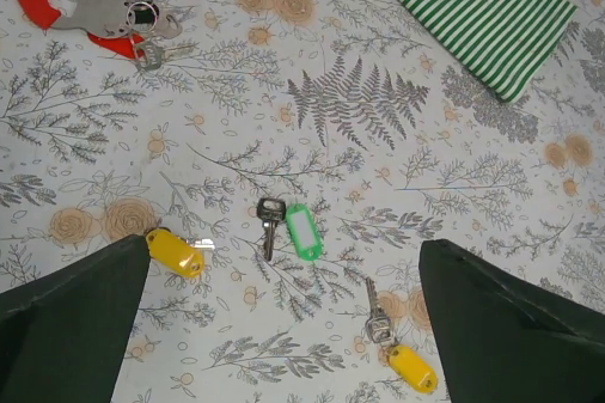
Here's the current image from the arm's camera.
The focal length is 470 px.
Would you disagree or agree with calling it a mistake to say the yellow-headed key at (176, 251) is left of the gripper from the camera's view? disagree
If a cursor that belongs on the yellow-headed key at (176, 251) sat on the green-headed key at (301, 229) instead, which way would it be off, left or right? right
